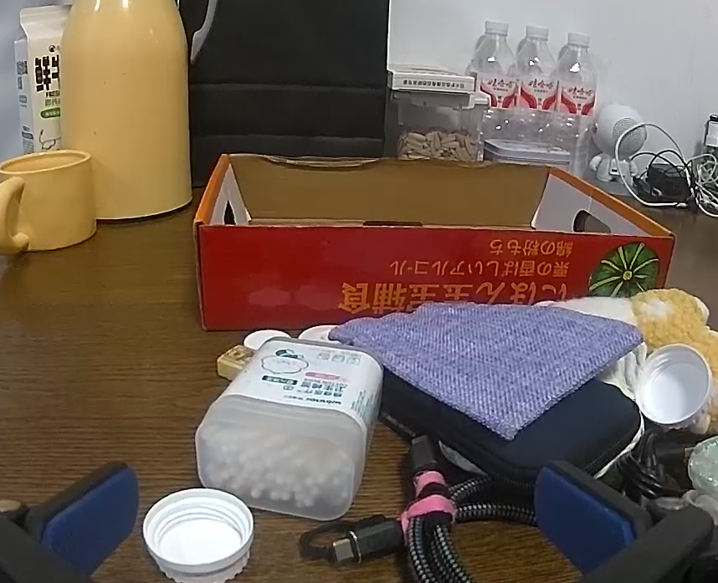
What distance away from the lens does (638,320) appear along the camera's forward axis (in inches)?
12.81

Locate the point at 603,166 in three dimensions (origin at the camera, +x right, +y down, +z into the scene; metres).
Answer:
(0.361, -0.185, 0.860)

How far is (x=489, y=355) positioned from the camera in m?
0.281

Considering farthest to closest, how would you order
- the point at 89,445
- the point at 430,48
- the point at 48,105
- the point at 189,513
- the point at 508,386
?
the point at 430,48 > the point at 48,105 > the point at 89,445 > the point at 508,386 > the point at 189,513

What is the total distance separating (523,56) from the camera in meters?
0.813

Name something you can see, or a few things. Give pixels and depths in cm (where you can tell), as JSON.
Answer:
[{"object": "braided cable", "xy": [433, 565]}, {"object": "loose white cap", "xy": [198, 538], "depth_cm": 21.3}, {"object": "worktop", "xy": [8, 358], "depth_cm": 34.3}]

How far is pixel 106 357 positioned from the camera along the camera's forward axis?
1.152 ft

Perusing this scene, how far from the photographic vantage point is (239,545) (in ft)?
0.686

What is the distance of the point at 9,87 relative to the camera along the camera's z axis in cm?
75.9

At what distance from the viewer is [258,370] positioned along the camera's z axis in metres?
0.266

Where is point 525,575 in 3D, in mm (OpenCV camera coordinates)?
(65, 108, 217)

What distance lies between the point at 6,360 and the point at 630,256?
41.3 cm

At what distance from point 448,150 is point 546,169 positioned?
167 millimetres

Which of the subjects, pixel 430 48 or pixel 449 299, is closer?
pixel 449 299

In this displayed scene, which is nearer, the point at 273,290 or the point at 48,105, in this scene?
the point at 273,290

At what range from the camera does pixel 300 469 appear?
0.755ft

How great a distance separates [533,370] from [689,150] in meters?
0.847

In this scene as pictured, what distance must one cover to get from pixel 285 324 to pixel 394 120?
44.2 centimetres
